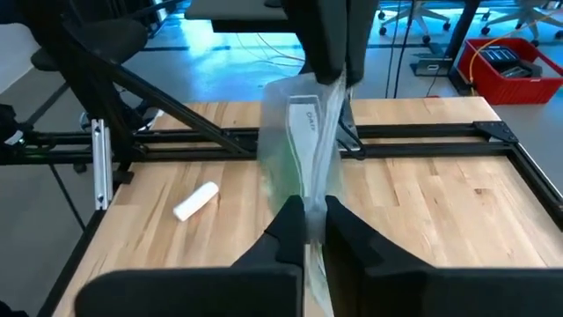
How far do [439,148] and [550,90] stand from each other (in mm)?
1975

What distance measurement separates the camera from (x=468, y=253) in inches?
16.04

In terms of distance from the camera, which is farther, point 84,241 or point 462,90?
point 462,90

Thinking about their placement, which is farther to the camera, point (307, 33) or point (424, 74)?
point (424, 74)

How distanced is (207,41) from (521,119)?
2.551m

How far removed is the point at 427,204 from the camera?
466 millimetres

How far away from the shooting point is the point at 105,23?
4.610ft

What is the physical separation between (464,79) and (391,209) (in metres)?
2.081

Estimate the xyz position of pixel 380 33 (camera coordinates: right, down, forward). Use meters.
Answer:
(0.900, -1.206, 2.724)

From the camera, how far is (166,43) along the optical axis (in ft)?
8.649

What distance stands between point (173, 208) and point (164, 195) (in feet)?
0.115

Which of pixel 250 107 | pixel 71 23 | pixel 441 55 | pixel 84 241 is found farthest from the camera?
pixel 441 55

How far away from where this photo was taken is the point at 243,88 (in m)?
2.094

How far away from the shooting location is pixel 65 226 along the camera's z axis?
1279 mm

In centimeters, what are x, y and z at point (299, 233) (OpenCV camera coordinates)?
(0.3, 1.9, 7.4)

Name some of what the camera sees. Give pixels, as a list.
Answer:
- clear plastic packet [303, 132]

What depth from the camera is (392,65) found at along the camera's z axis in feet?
7.610

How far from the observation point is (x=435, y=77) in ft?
7.155
